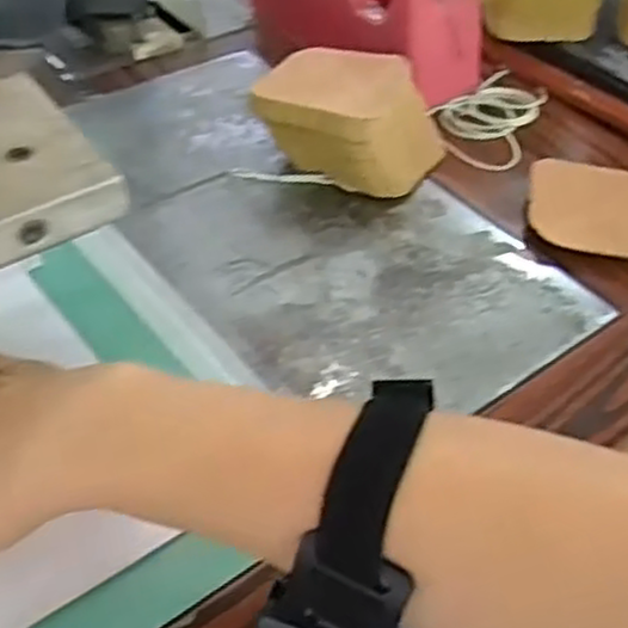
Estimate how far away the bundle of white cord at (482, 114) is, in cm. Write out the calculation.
Edges: (431, 109), (519, 162)
Actual span ≈ 6.9 cm
Apparent span = √((519 - 431)² + (162 - 109)²) = 103 px
Focal length ≈ 870 px
Depth = focal length · actual span / apparent span = 870 · 6.9 / 103 = 58.3 cm
